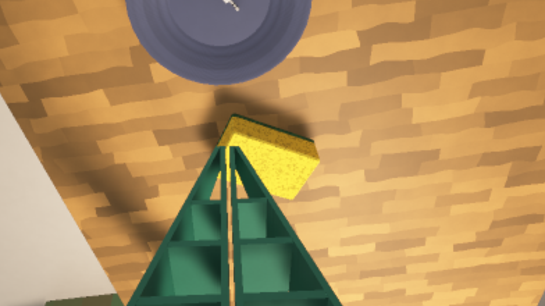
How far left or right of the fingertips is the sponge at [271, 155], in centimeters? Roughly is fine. right: 6
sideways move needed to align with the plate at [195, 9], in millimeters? left: 27
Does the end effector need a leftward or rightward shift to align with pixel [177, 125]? left
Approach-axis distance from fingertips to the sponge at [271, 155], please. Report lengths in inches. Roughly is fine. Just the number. 10
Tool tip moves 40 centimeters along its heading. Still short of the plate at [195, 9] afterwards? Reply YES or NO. NO.
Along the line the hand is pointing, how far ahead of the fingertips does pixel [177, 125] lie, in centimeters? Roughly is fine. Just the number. 30
